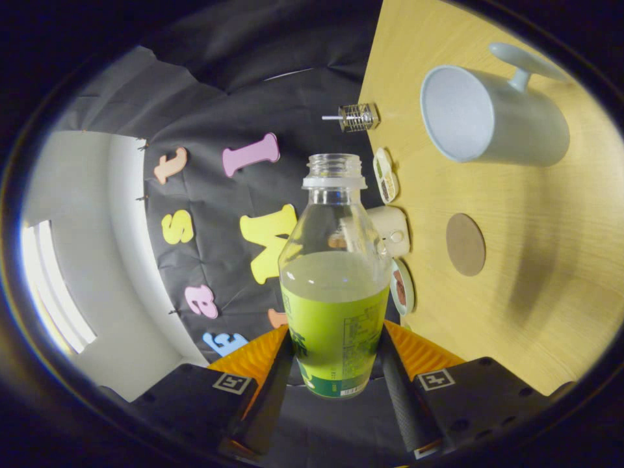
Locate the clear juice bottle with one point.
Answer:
(335, 286)

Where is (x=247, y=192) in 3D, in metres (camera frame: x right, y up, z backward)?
(-0.272, 0.199, -0.830)

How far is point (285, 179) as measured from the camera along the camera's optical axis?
80.5 centimetres

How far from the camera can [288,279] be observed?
0.096m

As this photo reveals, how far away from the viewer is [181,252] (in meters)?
0.923

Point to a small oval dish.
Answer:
(385, 174)

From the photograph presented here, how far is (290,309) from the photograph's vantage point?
0.331 ft

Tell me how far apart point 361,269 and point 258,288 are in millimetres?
889

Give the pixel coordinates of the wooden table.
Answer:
(552, 312)

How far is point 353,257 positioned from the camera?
0.297ft

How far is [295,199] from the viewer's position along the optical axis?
81.6 centimetres

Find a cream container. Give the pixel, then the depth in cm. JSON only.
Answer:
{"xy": [393, 231], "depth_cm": 43.0}

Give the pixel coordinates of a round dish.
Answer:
[401,286]

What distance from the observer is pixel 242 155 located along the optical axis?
0.806 meters

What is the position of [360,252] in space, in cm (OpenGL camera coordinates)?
(2.1, -0.9, -9.2)

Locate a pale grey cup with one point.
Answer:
[487,117]

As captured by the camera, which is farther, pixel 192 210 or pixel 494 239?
pixel 192 210

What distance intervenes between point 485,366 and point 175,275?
1257 mm

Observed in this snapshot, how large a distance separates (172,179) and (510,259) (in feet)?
3.981

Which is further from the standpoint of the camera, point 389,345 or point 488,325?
point 488,325

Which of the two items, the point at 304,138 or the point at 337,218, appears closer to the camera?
the point at 337,218

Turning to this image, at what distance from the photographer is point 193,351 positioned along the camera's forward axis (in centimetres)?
105.5

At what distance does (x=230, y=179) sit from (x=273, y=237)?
0.345m
